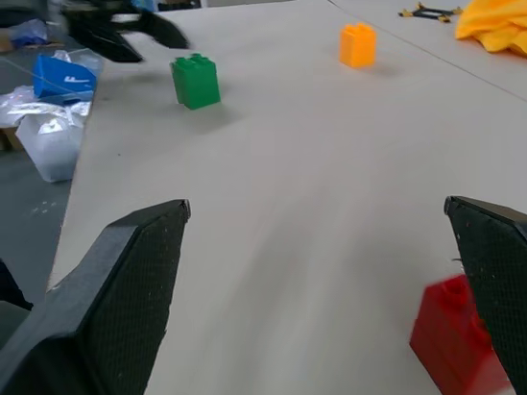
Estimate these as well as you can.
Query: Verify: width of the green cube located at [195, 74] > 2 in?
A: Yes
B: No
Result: B
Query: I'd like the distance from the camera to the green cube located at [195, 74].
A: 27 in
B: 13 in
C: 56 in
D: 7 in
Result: B
